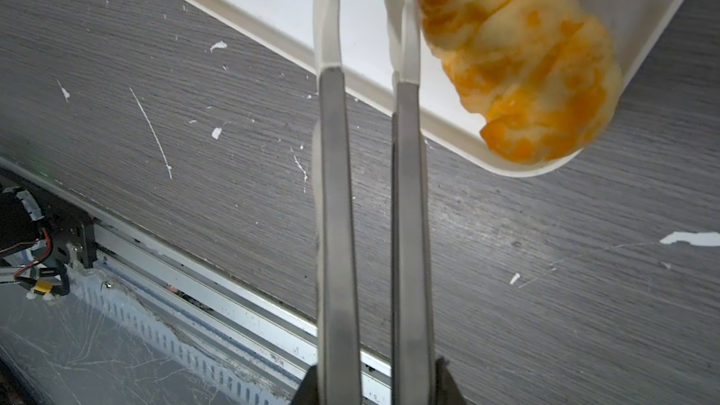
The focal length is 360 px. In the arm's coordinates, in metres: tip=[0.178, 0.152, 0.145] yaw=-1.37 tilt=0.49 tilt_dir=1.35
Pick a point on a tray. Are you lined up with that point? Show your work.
Tray: pixel (260, 0)
Going straight down, the gripper lands at: (474, 210)
Gap right in the picture ~ -0.142 m
Gap up in the picture ~ 0.116 m
Picture right, in the arm's axes = (cos(yaw), sin(yaw)) = (cos(-1.37), sin(-1.37)) = (0.199, -0.980)
Picture up, in the arm's axes = (-sin(yaw), cos(yaw)) = (0.980, 0.199)
Move = gap right * picture right + gap up * picture up = -0.142 * (0.199, -0.980) + 0.116 * (0.980, 0.199) = (0.085, 0.162) m
Goal = tip + move = (0.178, 0.152) + (0.085, 0.162) = (0.263, 0.314) m
Length of the move = sqrt(0.085**2 + 0.162**2) = 0.183 m
Lined up (within 0.02 m)? 0.183 >= 0.02, so no
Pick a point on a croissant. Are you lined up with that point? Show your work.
Croissant: pixel (524, 51)
Going straight down, the gripper lands at: (474, 210)
Gap right in the picture ~ 0.023 m
Gap up in the picture ~ 0.081 m
Picture right, in the arm's axes = (cos(yaw), sin(yaw)) = (cos(-1.37), sin(-1.37)) = (0.199, -0.980)
Picture up, in the arm's axes = (-sin(yaw), cos(yaw)) = (0.980, 0.199)
Move = gap right * picture right + gap up * picture up = 0.023 * (0.199, -0.980) + 0.081 * (0.980, 0.199) = (0.084, -0.006) m
Goal = tip + move = (0.178, 0.152) + (0.084, -0.006) = (0.262, 0.146) m
Length of the move = sqrt(0.084**2 + (-0.006)**2) = 0.084 m
Lined up (within 0.02 m)? 0.084 >= 0.02, so no
